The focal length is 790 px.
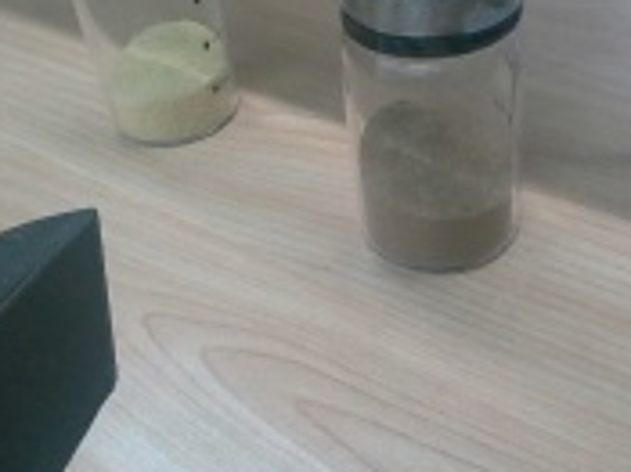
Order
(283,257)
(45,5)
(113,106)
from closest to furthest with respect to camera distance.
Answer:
(283,257) → (113,106) → (45,5)

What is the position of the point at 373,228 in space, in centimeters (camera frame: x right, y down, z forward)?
(2.5, -0.3, 33.2)

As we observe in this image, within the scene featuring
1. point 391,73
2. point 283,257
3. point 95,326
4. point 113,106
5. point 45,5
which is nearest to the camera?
point 95,326

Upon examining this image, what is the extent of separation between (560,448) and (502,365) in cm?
3.9

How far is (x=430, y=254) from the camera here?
318mm

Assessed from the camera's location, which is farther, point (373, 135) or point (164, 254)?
point (164, 254)

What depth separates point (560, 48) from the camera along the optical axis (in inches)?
17.94

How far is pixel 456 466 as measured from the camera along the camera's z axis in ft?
0.85

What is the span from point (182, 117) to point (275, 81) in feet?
0.26

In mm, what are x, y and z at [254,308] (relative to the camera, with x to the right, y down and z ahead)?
(-24, 29, 327)

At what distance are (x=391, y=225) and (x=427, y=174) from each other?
1.27 inches

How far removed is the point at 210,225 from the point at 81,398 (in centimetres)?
28.8

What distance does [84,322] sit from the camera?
88 millimetres

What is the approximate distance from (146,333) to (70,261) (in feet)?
0.81

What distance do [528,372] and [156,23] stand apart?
232 millimetres

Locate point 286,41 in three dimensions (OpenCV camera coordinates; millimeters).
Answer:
(-17, -125, 503)

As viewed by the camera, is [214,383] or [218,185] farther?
[218,185]

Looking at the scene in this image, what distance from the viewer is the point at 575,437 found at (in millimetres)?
258

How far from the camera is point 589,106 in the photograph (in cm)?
40.5

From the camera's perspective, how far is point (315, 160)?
1.314ft

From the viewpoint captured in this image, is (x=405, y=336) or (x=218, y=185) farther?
(x=218, y=185)

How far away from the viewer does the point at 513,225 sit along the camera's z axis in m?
0.33

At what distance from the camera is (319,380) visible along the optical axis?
0.964 ft
